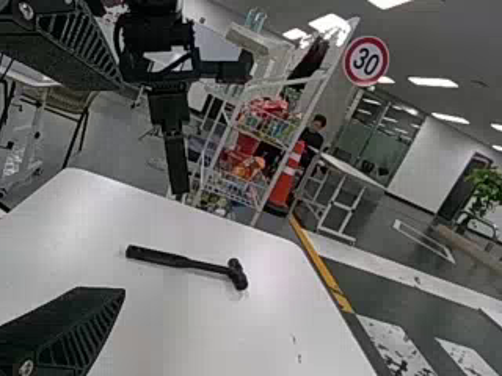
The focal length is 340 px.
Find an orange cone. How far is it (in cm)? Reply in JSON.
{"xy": [278, 207], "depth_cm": 363.4}
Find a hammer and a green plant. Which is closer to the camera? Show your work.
Hammer: pixel (140, 254), depth ≈ 53.5 cm
Green plant: pixel (494, 195), depth ≈ 592.0 cm
Depths: 53.5 < 592.0
Closer: hammer
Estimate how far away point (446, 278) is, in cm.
406.3
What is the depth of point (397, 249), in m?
4.379
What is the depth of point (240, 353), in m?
0.445
